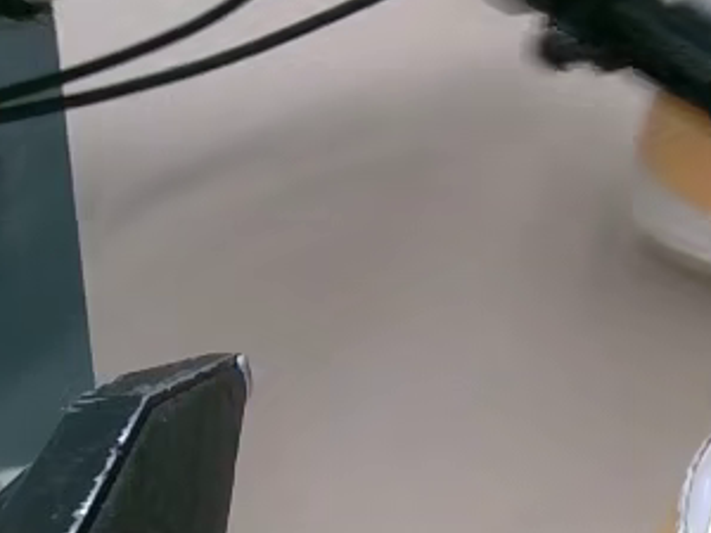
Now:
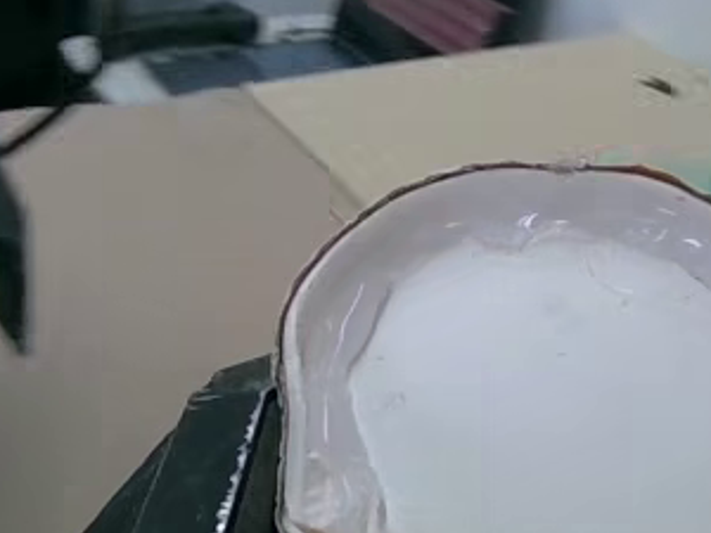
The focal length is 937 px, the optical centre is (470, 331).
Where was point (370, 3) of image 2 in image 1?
out of view
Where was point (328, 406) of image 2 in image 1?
moved
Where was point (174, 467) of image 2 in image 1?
on the gripper
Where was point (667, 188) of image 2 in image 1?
moved
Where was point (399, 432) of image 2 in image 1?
moved
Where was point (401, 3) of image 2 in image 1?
out of view
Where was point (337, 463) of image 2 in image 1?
moved
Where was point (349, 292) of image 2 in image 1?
moved
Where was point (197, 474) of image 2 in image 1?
on the gripper
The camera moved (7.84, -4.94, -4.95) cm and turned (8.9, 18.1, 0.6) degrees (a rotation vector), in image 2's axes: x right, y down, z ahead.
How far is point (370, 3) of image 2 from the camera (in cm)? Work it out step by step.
In image 1: out of view, so can't triangulate
Depth by eye ≈ 106.6 cm
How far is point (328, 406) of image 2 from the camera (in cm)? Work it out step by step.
In image 1: it moved, so can't triangulate
Depth by eye ≈ 8.0 cm
